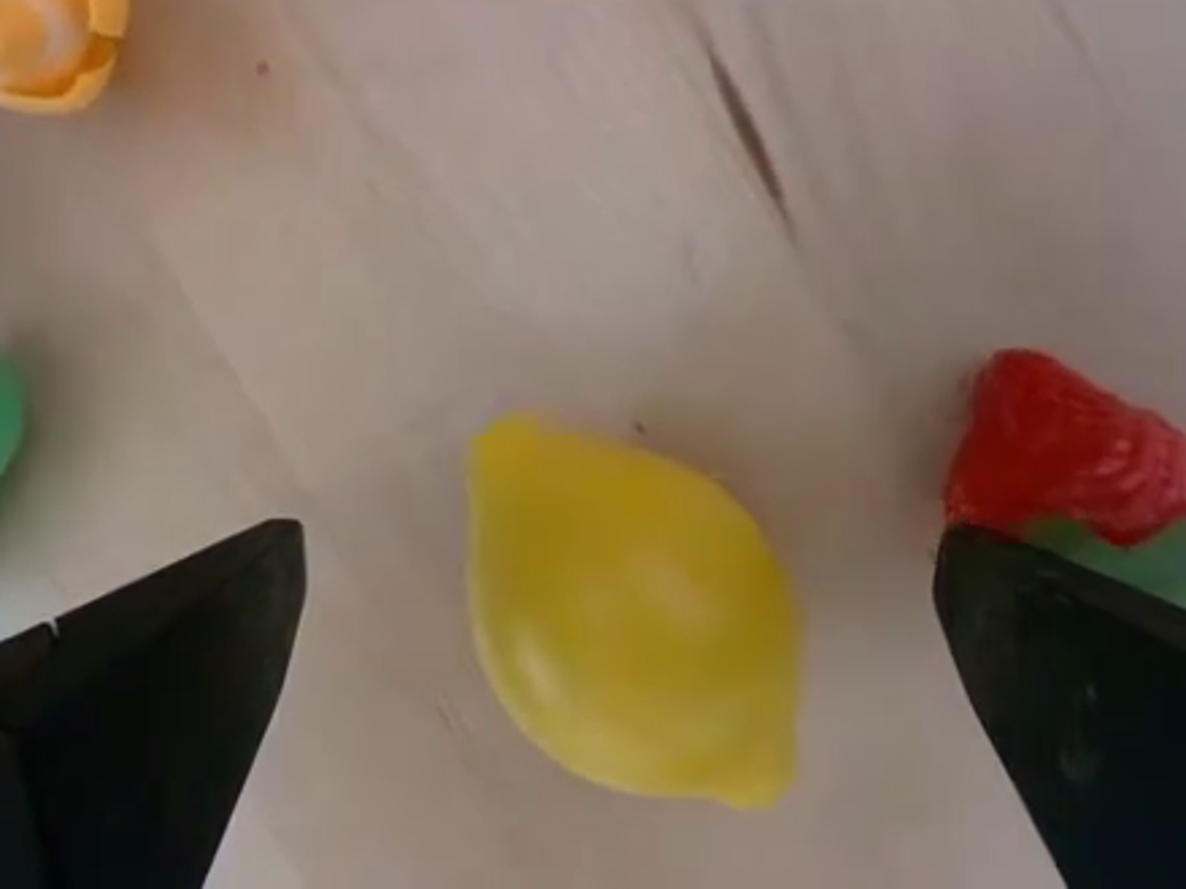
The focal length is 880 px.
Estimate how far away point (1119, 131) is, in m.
0.12
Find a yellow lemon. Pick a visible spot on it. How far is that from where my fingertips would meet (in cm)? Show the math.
Where the fingertips would meet: pixel (627, 565), depth: about 11.0 cm
Yellow lemon: pixel (636, 622), depth: about 9.8 cm
Ahead = object depth - fingertip depth = 9.8 - 11.0 = -1.2 cm
Right of the fingertips: about 0.0 cm
Down from the fingertips: about 0.4 cm
Total distance = sqrt(ahead^2 + right^2 + down^2) = sqrt((-1.2)^2 + 0.0^2 + 0.4^2) = 1.3 cm
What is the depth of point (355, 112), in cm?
14.1
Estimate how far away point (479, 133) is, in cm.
13.6
